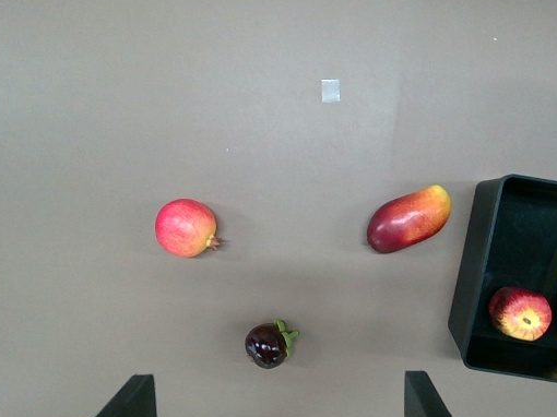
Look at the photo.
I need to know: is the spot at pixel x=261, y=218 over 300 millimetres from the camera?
Yes.
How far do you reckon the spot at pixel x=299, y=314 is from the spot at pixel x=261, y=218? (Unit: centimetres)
Approx. 14.9 centimetres.
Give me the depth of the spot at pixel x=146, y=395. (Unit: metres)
Approx. 0.145 metres.
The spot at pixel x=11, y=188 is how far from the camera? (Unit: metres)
Approx. 0.634 metres.
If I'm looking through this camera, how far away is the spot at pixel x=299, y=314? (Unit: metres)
Approx. 0.605 metres.
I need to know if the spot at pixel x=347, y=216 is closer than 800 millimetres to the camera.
Yes.
